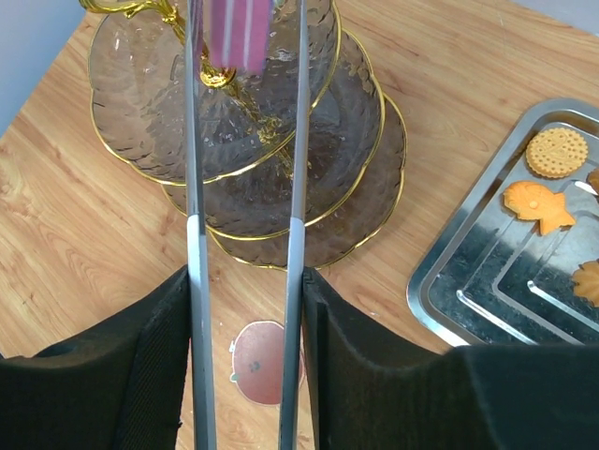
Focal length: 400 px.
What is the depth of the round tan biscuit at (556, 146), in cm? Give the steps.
Physical size ≈ 5.1 cm
Endpoints: (556, 126), (556, 178)
Apparent size = 178 - 126 = 52 px
Depth = focal length × physical size / apparent size = 400 × 5.1 / 52 = 39.2 cm
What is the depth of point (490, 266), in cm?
38.6
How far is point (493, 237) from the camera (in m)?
0.39
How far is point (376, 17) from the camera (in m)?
0.46
